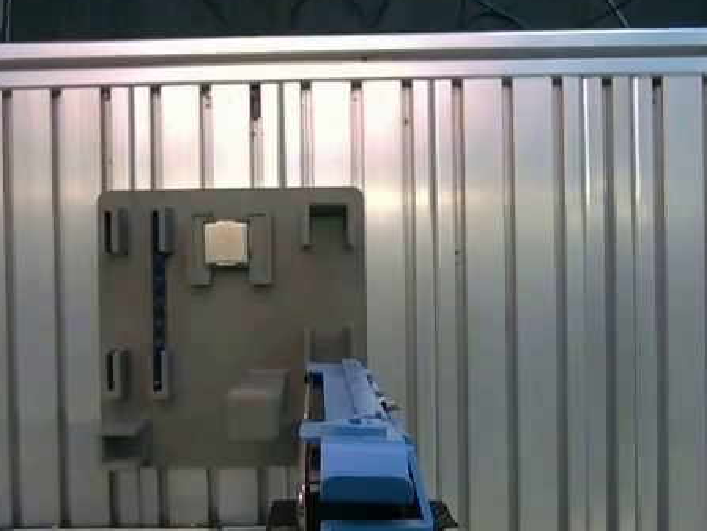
distance the spot at pixel (122, 141) and the spot at pixel (115, 382)
Measure in cm. Leave out the unit.
19.0
Please compute the straight-line distance between the spot at pixel (265, 363) and the spot at pixel (537, 3). Measure in cm. Leave out the unit.
119.1
Please tell me the depth of the spot at pixel (115, 382) as seen from the camera. Measure in cm. Leave out the unit.
45.4
